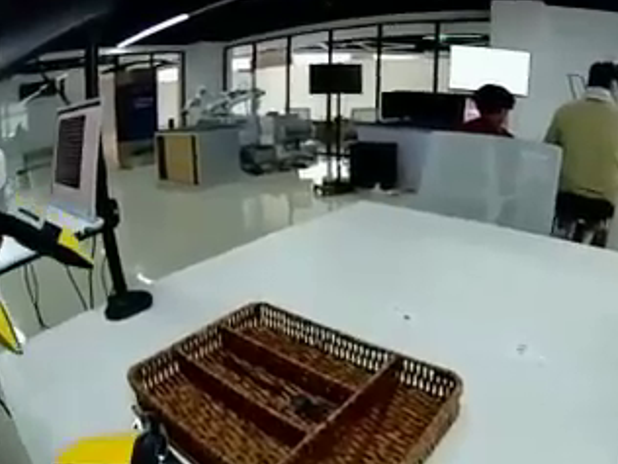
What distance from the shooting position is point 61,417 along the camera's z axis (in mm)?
456

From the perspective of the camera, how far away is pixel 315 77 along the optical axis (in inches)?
171.07

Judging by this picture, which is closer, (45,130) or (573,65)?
(573,65)

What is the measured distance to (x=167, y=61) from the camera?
6272 mm

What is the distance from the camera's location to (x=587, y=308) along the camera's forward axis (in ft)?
2.144

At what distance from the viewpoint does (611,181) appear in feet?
6.224

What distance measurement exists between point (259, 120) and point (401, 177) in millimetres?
2422

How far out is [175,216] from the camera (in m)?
4.332

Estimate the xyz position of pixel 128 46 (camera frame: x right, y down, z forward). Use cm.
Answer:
(-311.5, -307.7, 594.3)

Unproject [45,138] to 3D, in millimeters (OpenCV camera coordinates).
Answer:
(-4094, -1471, 5307)

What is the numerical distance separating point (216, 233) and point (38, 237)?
11.280ft

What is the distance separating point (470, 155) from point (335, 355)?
3.039ft

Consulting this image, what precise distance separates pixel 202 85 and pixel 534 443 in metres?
6.928

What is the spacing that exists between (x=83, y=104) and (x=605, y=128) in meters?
2.427

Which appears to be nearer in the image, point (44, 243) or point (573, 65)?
point (44, 243)

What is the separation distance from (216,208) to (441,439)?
4265mm

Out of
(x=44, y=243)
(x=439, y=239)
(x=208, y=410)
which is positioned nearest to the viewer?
(x=44, y=243)

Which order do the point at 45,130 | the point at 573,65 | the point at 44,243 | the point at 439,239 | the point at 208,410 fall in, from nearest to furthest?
1. the point at 44,243
2. the point at 208,410
3. the point at 439,239
4. the point at 573,65
5. the point at 45,130

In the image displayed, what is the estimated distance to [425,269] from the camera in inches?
34.19

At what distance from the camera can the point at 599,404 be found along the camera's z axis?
1.407 feet

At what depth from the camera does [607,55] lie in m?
3.701

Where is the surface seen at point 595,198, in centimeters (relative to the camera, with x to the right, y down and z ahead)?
(163.4, -22.4, 197.0)

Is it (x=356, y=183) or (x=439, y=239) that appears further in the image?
(x=356, y=183)
